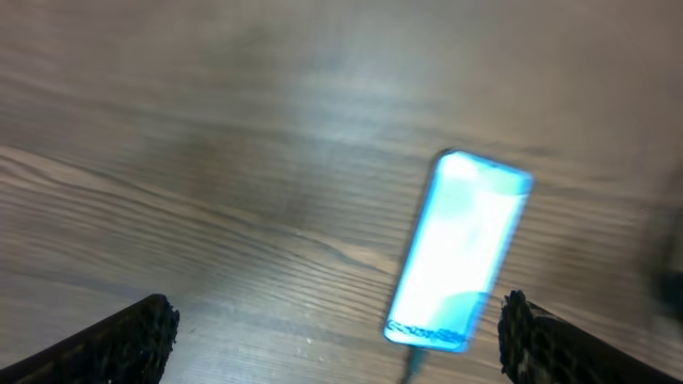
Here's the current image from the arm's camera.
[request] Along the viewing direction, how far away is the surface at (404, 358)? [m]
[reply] The camera is 0.29 metres from the surface at (404, 358).
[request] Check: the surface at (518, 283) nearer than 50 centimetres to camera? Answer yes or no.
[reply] yes
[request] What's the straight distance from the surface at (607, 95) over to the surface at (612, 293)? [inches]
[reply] 7 inches
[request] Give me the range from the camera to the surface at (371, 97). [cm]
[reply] Somewhere near 24 centimetres.
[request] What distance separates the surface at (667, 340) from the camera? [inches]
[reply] Roughly 13 inches.
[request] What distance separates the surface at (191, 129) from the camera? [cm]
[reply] Approximately 23 centimetres.
